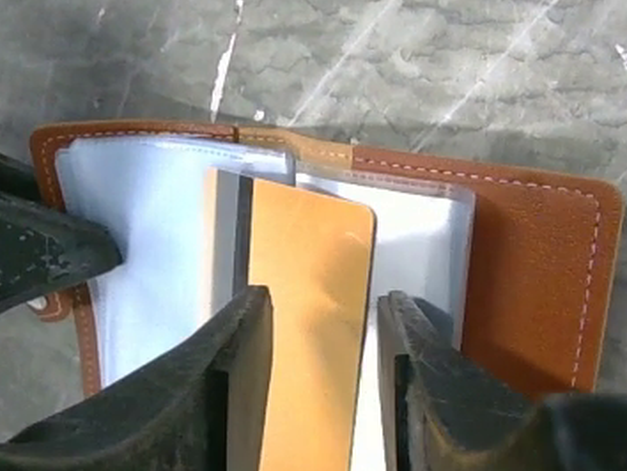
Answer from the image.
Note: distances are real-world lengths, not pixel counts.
Measured point to point, the point at (548,25) and the point at (183,324) are 12.0 centimetres apart.
In this image, the depth of the point at (548,25) is roughly 13.9 centimetres.
The nearer to the camera, of the point at (516,92) and the point at (273,445), is the point at (516,92).
In camera coordinates, the point at (183,324) has a depth of 19.3 centimetres.
